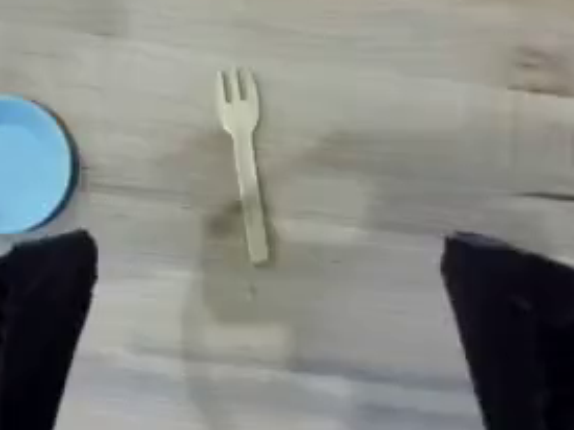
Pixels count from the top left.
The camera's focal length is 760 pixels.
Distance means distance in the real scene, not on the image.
measured distance the point at (115, 387) to the point at (99, 326): 3.7 cm
the point at (115, 387) depth estimate: 44.5 cm
range the point at (479, 224) to the point at (412, 332): 7.4 cm
the point at (412, 332) camera distance: 44.9 cm
the point at (184, 94) depth: 43.9 cm
